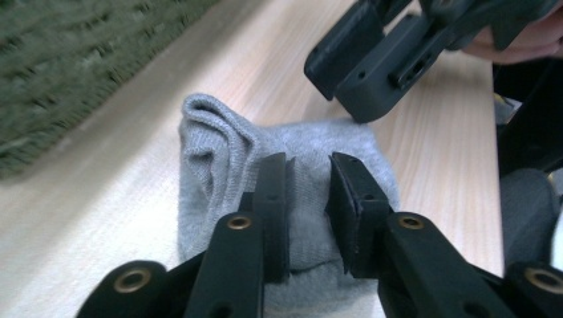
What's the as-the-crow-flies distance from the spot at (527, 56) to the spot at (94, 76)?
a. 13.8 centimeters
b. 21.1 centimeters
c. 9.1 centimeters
b
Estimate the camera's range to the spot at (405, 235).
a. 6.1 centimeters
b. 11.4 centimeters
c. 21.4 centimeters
a
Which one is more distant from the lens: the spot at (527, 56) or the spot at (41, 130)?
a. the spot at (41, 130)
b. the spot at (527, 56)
b
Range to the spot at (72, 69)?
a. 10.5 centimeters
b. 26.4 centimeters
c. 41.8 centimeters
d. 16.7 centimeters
a
